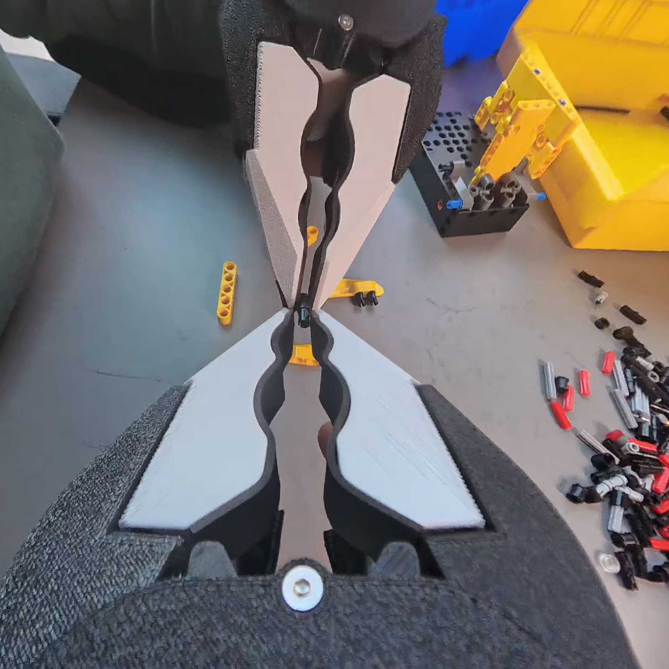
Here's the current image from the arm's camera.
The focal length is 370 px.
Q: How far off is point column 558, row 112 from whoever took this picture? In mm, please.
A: 244 mm
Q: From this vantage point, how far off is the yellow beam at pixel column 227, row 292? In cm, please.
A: 21.6 cm
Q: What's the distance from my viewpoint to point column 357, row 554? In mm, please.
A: 167 mm
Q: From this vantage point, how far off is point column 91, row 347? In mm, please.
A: 186 mm
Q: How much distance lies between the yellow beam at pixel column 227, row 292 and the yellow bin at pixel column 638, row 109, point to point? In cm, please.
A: 46.0 cm
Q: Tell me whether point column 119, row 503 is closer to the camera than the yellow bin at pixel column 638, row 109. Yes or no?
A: yes
